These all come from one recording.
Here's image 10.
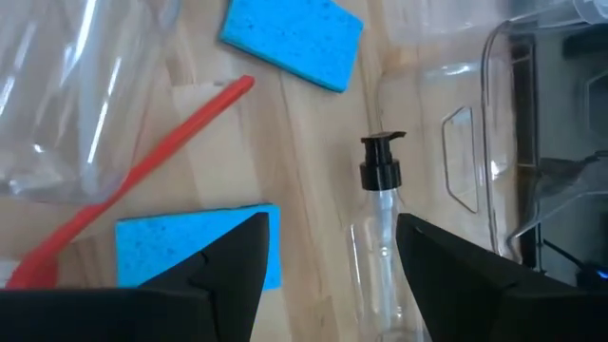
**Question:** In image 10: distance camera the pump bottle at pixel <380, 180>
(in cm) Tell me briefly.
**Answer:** About 23.4 cm.

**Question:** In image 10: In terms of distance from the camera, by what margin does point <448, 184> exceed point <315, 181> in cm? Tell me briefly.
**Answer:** Roughly 7.6 cm farther from the camera.

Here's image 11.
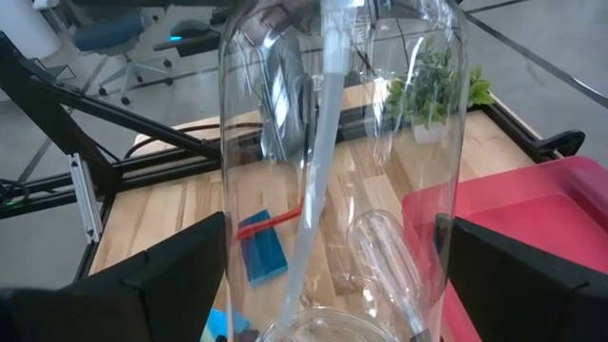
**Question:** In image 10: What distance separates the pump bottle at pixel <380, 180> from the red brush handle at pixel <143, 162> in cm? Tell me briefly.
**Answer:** About 17.0 cm apart.

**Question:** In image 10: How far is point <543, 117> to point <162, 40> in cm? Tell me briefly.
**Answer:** Straight line: 46.1 cm.

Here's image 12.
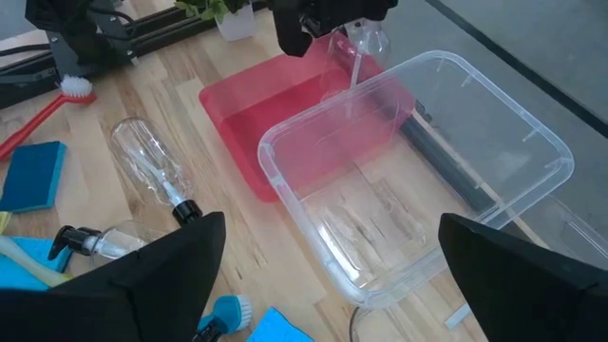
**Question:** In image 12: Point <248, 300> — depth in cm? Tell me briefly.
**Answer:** 37.0 cm from the camera.

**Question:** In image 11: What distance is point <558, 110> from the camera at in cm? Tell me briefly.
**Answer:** Roughly 185.0 cm from the viewpoint.

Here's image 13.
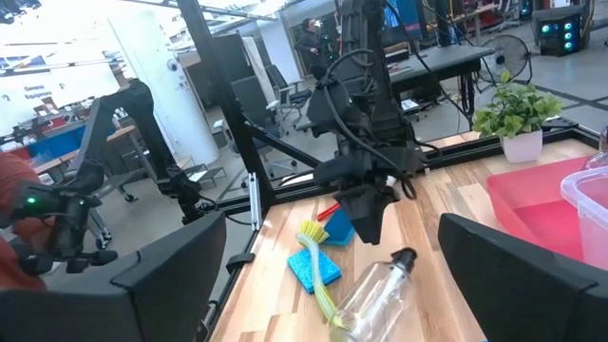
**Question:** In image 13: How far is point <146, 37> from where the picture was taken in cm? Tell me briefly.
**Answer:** Looks like 366.2 cm.

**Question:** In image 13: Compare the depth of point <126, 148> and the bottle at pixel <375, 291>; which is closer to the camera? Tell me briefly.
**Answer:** The bottle at pixel <375, 291>, by the look of it.

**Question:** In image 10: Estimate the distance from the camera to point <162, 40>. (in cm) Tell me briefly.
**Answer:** 21.6 cm, roughly.

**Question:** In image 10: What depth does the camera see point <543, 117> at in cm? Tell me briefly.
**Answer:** Depth: 40.6 cm.

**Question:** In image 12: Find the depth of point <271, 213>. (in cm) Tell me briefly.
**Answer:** Close to 42.3 cm.

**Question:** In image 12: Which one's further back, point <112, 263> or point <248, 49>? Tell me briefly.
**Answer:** Looks like point <248, 49>.

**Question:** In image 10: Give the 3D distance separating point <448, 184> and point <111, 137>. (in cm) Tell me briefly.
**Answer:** About 33.3 cm.

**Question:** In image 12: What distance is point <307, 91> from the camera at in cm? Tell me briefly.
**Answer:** 52.3 cm.

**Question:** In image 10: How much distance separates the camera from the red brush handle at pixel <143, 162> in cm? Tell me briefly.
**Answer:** Looks like 21.0 cm.

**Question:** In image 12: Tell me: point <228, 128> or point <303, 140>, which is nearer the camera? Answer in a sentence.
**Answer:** It's point <303, 140>.

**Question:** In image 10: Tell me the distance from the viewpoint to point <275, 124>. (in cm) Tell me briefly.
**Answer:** 25.7 cm.

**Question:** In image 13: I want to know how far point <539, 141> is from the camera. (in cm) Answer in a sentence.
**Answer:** It's roughly 62.6 cm from the lens.

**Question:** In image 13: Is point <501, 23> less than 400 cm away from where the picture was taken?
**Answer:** No

